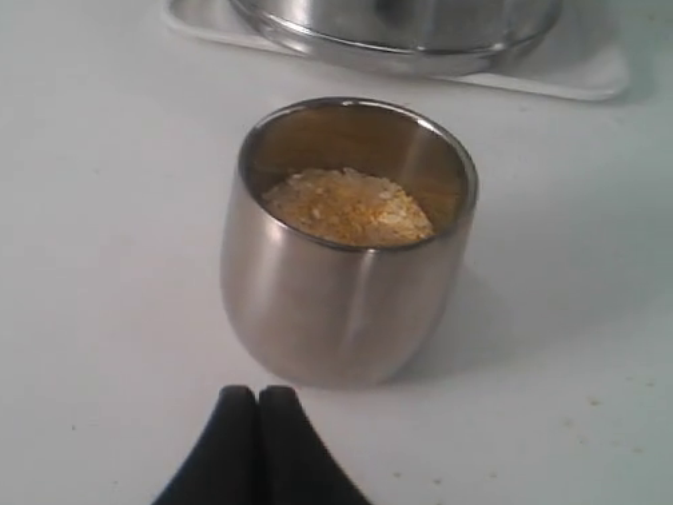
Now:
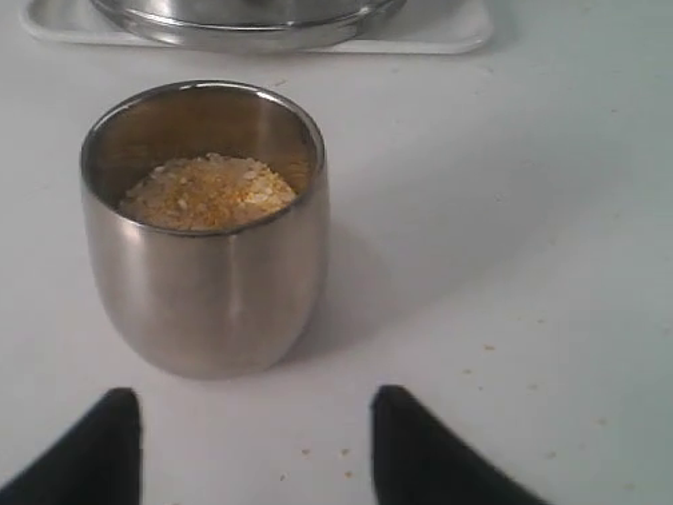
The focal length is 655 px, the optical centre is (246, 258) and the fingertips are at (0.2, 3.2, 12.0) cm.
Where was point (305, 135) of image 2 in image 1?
[459, 169]
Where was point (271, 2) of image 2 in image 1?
[410, 25]
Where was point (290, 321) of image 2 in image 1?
[406, 344]
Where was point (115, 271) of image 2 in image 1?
[246, 267]
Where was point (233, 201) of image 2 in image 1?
[366, 218]
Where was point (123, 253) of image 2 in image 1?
[260, 251]
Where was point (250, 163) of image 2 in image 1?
[385, 183]
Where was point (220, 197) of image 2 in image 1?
[354, 212]
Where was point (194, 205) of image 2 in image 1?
[327, 216]
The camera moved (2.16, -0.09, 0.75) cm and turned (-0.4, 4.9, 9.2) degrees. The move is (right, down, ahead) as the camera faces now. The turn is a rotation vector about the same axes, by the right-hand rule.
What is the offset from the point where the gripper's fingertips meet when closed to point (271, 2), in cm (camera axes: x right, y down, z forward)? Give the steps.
Same point in image 1: (410, 25)
Lens distortion: small
Without the rotation = (410, 25) rotated by (0.4, -4.9, -9.2) degrees = (313, 5)
Parallax in x = 313 − 271 = 42 px
Pixels from centre = 313 − 246 = 67 px
Depth = (focal length × move right − pixels from centre × move ahead) / parallax = (655 × 2.16 − 67 × 0.75) / 42 = (1414.8 − 50.25) / 42 = 1364.55 / 42 = 32.5 cm
Right of the camera = (x − centre x) × depth / focal length = (271 − 246) × 32.5 / 655 = 1.2 cm
Down from the camera = (y − centre y) × depth / focal length = (2 − 258) × 32.5 / 655 = -12.7 cm
From the fingertips = (right, down, depth) − fingertips = (1.2, -12.7, 32.5) − (0.2, 3.2, 12.0) = (1.0, -15.9, 20.5) cm
Is that point where the fingertips would close? no
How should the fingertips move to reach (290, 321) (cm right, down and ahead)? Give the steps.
Same point in image 1: (406, 344)
Lens distortion: small
Without the rotation = (406, 344) rotated by (0.4, -4.9, -9.2) degrees = (359, 316)
Parallax in x = 359 − 290 = 69 px
Pixels from centre = 359 − 246 = 113 px
Depth = (focal length × move right − pixels from centre × move ahead) / parallax = (655 × 2.16 − 113 × 0.75) / 69 = (1414.8 − 84.75) / 69 = 1330.05 / 69 = 19.3 cm
Right of the camera = (x − centre x) × depth / focal length = (290 − 246) × 19.3 / 655 = 1.3 cm
Down from the camera = (y − centre y) × depth / focal length = (321 − 258) × 19.3 / 655 = 1.9 cm
From the fingertips = (right, down, depth) − fingertips = (1.3, 1.9, 19.3) − (0.2, 3.2, 12.0) = (1.1, -1.3, 7.3) cm
Is that point where the fingertips would close? no
